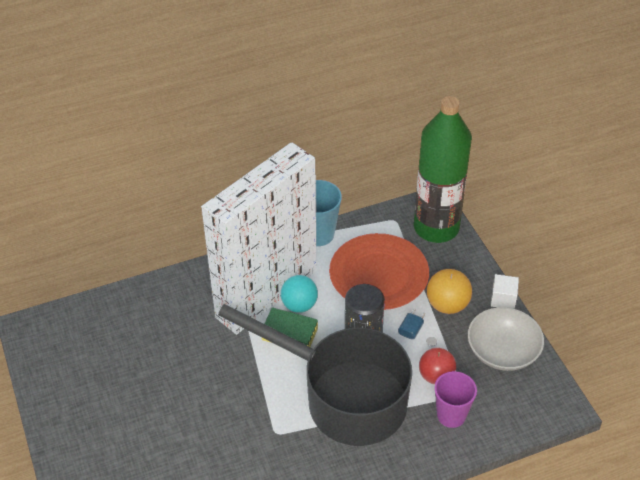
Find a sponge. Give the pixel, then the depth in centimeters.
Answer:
(293,325), 190.1 centimeters

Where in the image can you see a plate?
(381, 267)

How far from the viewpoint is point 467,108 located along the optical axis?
145.15 inches

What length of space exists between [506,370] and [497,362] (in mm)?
37

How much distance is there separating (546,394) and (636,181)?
5.863ft

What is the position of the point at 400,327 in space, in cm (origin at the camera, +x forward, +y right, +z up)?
(190.7, 14.0, -15.2)

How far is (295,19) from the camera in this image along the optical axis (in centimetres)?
401.1

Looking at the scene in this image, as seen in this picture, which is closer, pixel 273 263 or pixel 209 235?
pixel 209 235

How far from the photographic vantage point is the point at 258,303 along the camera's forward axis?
75.64 inches

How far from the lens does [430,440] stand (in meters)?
1.78

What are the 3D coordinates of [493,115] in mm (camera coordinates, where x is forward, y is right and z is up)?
(3663, 578, 415)

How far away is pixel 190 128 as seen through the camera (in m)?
3.63

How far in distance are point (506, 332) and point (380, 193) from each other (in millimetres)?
1545

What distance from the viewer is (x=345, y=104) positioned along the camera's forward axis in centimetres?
370.3

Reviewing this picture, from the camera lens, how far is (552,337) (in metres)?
3.06

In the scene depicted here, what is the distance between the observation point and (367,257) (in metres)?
2.03

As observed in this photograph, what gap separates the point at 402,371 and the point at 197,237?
62.62 inches

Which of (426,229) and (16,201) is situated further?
(16,201)

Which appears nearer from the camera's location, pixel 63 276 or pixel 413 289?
pixel 413 289
